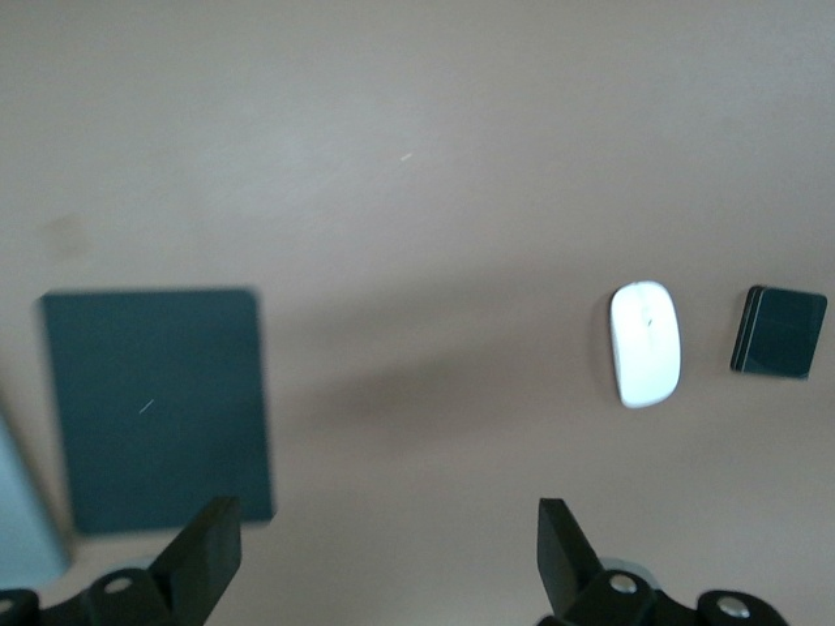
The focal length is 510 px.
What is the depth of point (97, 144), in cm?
36.9
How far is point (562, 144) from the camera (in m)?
0.422
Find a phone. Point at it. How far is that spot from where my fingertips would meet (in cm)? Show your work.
Where the fingertips would meet: pixel (389, 509), depth ≈ 16.4 cm
Phone: pixel (778, 331), depth ≈ 47.7 cm
Forward = object depth - fingertip depth = 47.7 - 16.4 = 31.3 cm
Right of the fingertips ≈ 35.0 cm
Down from the fingertips ≈ -5.0 cm
Distance = √(forward² + right² + down²) = √(31.3² + 35.0² + (-5.0)²) = 47.2 cm
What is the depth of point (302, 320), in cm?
41.4
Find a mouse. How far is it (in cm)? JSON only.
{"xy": [646, 343], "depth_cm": 45.4}
